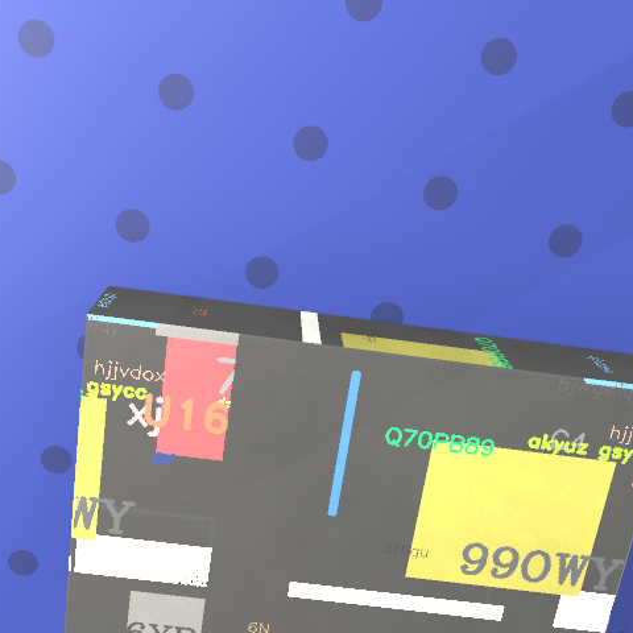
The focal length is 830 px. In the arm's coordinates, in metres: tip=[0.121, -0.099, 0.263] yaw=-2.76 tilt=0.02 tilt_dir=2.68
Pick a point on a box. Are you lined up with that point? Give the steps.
Box: pixel (348, 474)
Where the gripper would land: (282, 247)
Gap right in the image ≈ 0.022 m
Gap up in the image ≈ -0.068 m
Image right, in the arm's axes = (cos(yaw), sin(yaw)) = (cos(-2.76), sin(-2.76)) = (-0.928, -0.372)
Image up, in the arm's axes = (-sin(yaw), cos(yaw)) = (0.372, -0.928)
Move = gap right × image right + gap up × image up = 0.022 × (-0.928, -0.372) + (-0.068) × (0.372, -0.928) = (-0.046, 0.055) m
New position = tip + move = (0.121, -0.099) + (-0.046, 0.055) = (0.075, -0.044) m
Distance to move = √((-0.046)² + 0.055²) = 0.072 m
Lined up (within 0.02 m)? 0.072 ≥ 0.02, so no
